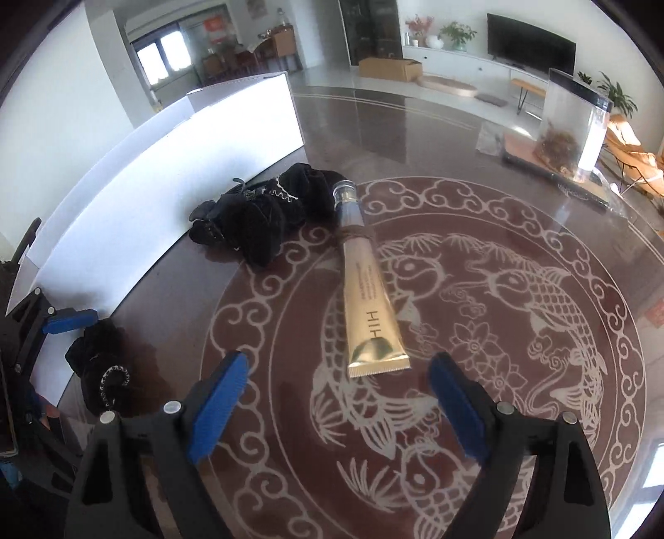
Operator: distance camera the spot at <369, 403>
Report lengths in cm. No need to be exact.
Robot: 12cm.
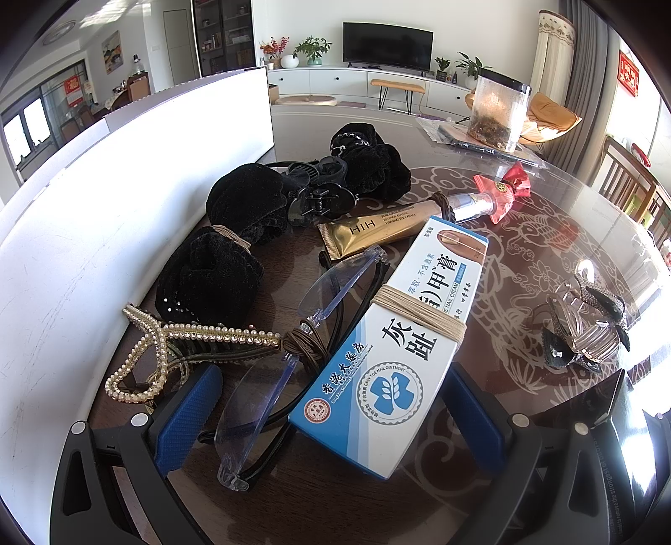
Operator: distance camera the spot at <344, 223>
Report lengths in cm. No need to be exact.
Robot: 16cm.
